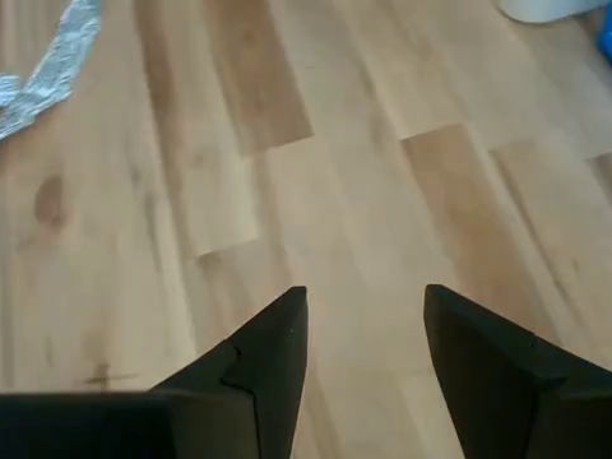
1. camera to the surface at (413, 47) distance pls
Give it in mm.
249 millimeters
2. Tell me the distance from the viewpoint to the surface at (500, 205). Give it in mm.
208 millimeters
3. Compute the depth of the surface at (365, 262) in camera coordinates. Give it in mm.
206 millimeters
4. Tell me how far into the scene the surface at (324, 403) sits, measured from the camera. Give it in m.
0.186 meters
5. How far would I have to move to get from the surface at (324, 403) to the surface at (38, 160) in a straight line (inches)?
8.4 inches
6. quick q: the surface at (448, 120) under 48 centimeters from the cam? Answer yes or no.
yes
